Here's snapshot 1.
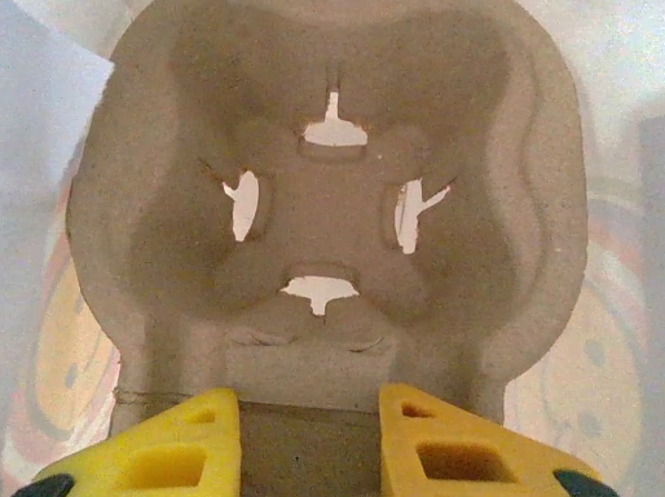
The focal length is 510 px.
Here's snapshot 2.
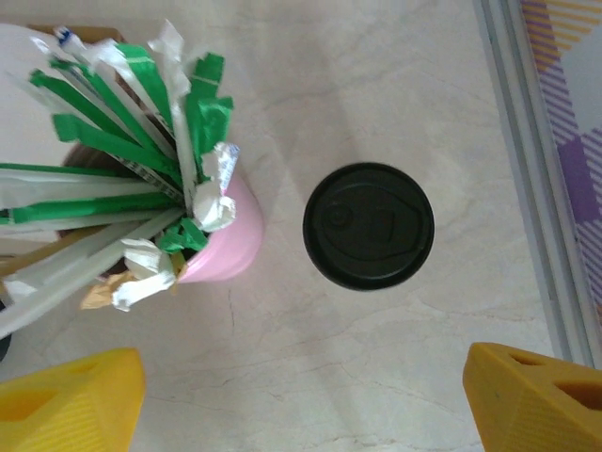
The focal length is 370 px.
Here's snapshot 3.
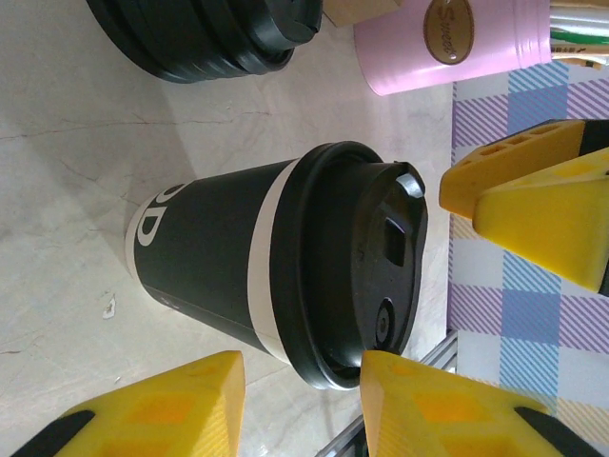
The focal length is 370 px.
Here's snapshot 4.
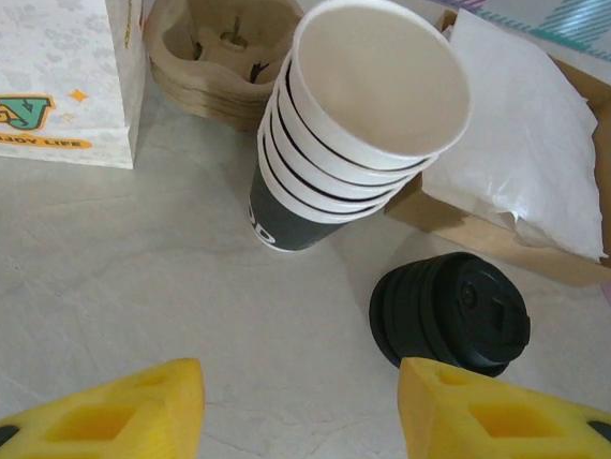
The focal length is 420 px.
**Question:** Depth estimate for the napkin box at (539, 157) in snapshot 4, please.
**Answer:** 38.3 cm

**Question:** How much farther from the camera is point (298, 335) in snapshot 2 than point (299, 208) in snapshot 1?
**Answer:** 20.8 cm

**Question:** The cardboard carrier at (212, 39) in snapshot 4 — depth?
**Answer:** 33.1 cm

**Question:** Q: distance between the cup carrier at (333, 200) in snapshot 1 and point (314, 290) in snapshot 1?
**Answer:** 2.6 cm

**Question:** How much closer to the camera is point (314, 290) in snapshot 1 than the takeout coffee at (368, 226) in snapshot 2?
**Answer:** 10.1 cm

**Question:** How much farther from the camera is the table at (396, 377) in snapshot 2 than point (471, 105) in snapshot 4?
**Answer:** 15.0 cm

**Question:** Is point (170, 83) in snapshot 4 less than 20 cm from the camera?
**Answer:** no

